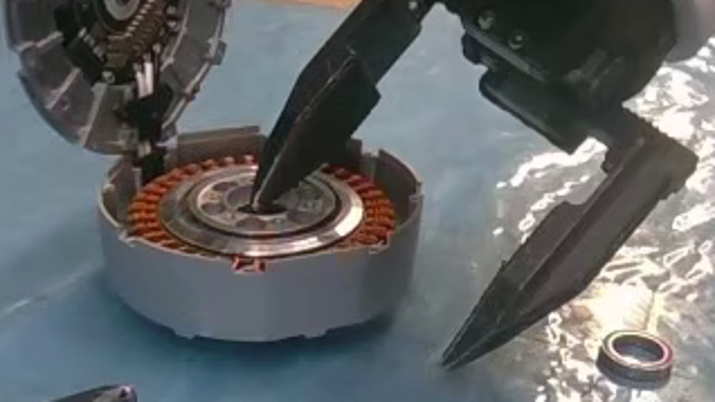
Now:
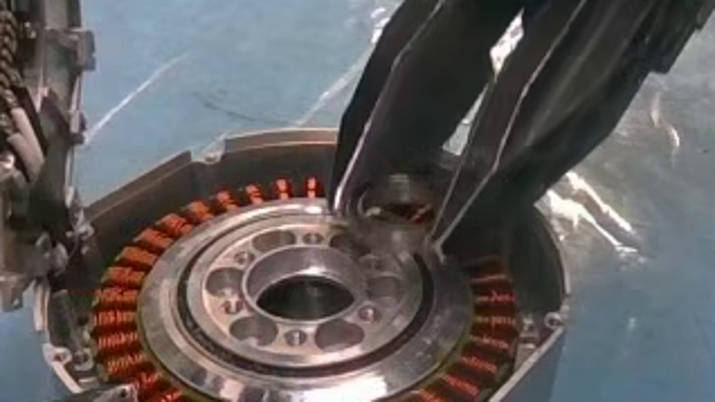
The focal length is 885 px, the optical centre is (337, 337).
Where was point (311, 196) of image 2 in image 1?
moved
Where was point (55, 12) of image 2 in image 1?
moved
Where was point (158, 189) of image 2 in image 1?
moved
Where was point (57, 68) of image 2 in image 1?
moved
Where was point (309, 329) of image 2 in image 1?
moved
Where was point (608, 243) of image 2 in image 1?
out of view
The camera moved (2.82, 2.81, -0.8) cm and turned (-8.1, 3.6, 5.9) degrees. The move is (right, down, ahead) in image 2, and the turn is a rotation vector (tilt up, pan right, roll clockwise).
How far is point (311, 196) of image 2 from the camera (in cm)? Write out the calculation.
Match in image 1: it moved, so can't triangulate
Depth ≈ 18.6 cm
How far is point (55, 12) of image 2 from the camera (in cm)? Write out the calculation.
Match in image 1: it moved, so can't triangulate
Depth ≈ 16.2 cm
